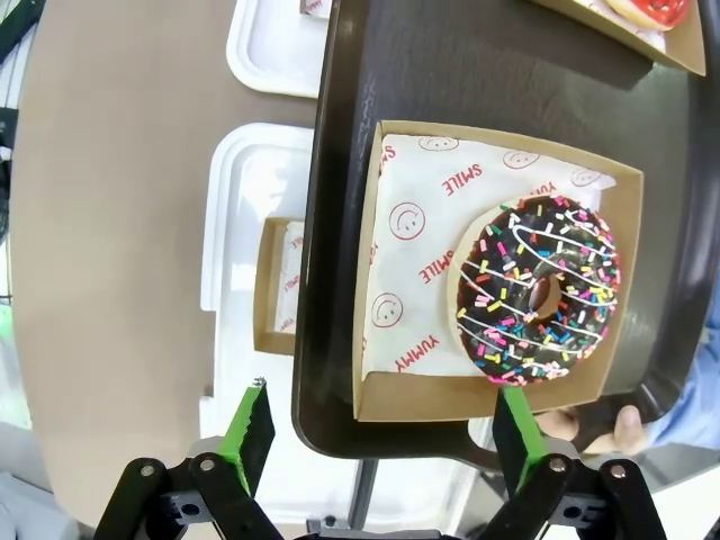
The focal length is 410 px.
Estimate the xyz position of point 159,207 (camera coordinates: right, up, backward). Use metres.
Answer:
(-0.199, 0.071, -0.366)

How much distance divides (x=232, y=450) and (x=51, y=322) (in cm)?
41.7

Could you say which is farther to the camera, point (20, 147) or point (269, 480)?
point (269, 480)

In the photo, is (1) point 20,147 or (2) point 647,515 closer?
(2) point 647,515

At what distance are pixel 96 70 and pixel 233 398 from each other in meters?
0.383

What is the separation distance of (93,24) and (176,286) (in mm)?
304

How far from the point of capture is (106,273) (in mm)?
372

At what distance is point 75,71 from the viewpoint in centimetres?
31.2

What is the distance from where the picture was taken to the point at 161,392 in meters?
0.412

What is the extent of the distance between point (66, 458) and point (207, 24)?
0.559m

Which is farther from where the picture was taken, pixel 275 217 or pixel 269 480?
pixel 269 480

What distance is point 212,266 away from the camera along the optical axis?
36.2cm

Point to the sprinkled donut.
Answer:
(547, 289)

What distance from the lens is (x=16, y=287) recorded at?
35.4cm

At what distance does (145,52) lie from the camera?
324 mm

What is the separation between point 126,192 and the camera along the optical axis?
0.356m

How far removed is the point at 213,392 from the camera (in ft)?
1.380

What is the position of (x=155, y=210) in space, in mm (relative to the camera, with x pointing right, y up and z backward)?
(-203, 68, -366)
